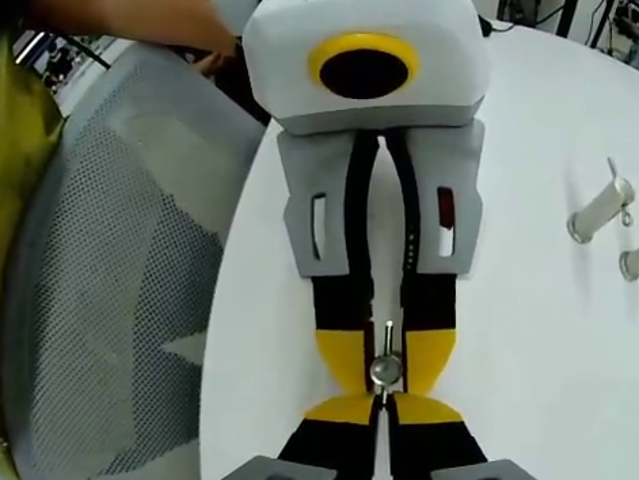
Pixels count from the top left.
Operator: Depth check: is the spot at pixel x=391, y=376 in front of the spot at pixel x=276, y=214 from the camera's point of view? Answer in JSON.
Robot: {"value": true}
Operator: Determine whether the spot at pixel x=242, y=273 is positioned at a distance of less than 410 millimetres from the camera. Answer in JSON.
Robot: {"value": true}
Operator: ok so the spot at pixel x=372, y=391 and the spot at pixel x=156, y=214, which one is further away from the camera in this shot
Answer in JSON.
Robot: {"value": "spot at pixel x=156, y=214"}
